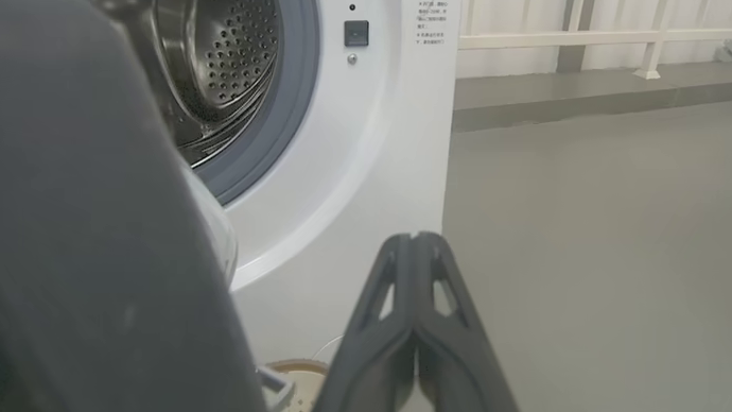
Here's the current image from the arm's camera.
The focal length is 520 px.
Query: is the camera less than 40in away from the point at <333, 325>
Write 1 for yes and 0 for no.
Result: 1
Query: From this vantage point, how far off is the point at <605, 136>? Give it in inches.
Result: 55.5in
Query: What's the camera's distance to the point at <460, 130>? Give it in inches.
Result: 55.2in
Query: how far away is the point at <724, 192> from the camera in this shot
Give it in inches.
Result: 44.5in
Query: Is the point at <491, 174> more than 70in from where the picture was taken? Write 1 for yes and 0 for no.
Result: 0
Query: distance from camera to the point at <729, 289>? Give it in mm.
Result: 848mm
